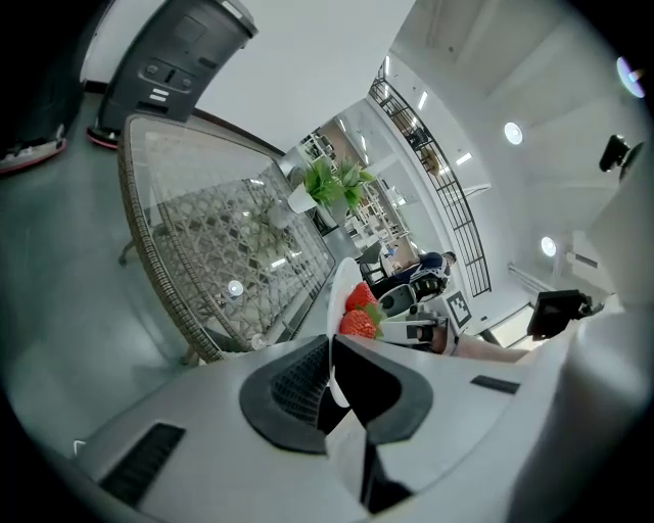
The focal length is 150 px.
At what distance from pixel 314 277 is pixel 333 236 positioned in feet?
8.71

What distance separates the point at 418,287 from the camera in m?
1.52

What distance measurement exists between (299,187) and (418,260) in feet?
4.99

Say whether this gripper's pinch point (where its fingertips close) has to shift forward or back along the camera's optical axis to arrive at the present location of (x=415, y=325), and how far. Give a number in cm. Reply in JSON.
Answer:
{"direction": "forward", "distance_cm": 8.5}

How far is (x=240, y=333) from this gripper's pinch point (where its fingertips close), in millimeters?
208

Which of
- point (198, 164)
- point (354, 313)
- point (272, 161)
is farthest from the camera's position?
point (272, 161)

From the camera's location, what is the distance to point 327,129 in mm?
4383

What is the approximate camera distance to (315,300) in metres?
0.45

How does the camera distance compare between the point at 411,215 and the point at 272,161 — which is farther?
the point at 411,215

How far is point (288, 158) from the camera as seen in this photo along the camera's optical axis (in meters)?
2.96

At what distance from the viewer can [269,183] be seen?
0.53 meters

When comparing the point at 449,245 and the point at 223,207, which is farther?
the point at 449,245

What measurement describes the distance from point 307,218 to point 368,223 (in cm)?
393.7

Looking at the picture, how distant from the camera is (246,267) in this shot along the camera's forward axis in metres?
0.31

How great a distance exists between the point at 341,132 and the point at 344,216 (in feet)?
15.51

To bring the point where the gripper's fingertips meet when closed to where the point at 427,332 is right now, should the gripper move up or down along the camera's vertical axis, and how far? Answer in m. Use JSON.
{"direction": "down", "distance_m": 0.053}

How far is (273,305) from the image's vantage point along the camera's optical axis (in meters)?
0.32

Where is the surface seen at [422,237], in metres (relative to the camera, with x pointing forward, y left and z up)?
(4.322, -2.866, 0.742)

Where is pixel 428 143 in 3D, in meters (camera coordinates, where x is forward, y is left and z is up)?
(3.545, -3.021, 3.612)

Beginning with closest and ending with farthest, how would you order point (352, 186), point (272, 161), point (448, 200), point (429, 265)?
point (352, 186)
point (272, 161)
point (429, 265)
point (448, 200)

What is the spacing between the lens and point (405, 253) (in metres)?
4.79

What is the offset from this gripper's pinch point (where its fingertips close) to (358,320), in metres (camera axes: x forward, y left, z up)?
(0.020, -0.017, 0.001)

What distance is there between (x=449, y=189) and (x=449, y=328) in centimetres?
544.5

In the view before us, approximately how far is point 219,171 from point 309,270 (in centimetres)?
40.3

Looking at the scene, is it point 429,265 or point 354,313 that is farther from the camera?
point 429,265

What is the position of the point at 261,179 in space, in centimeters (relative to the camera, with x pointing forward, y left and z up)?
(49.1, 24.7, 29.7)

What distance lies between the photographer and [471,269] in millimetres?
3932
